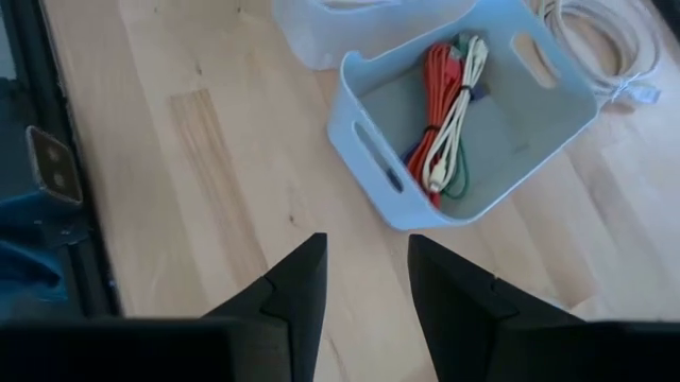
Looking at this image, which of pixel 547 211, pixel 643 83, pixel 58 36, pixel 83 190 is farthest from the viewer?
pixel 643 83

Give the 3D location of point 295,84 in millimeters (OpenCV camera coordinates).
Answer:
(-38, -93, 303)

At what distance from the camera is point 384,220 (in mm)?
288

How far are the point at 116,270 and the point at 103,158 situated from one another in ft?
0.266

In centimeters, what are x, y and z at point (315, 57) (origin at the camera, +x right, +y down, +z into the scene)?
(-2.1, -11.5, 29.9)

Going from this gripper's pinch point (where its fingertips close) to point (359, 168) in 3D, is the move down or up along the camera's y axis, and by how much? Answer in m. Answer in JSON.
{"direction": "up", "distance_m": 0.036}

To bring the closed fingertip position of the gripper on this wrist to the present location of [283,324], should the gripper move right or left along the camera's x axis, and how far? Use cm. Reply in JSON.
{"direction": "left", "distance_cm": 1.9}

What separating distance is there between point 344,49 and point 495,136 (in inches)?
6.77

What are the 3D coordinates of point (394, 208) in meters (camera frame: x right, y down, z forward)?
(0.041, 0.013, 0.257)

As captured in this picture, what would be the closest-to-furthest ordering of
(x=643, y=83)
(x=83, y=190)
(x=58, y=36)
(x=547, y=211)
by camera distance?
(x=83, y=190)
(x=58, y=36)
(x=547, y=211)
(x=643, y=83)

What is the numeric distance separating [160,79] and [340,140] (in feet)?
0.498

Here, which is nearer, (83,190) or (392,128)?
(83,190)

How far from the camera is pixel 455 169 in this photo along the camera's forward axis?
11.76 inches

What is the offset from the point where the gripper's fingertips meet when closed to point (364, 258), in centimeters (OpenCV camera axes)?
(1.0, 3.6, 16.6)

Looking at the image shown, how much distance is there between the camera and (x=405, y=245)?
0.287 meters

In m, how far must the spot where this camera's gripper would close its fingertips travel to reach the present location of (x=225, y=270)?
0.169

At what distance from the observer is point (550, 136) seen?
12.29 inches

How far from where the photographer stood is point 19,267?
8.24 inches

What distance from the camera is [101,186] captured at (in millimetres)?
242

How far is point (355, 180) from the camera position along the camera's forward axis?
291 mm

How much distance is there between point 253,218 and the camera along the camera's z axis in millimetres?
262

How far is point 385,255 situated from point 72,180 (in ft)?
0.732

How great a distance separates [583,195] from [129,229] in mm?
414

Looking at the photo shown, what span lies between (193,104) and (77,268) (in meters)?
0.142

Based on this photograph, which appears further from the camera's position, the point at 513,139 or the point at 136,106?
the point at 513,139

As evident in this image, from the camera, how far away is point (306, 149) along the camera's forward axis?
0.288m

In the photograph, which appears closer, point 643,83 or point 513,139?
point 513,139
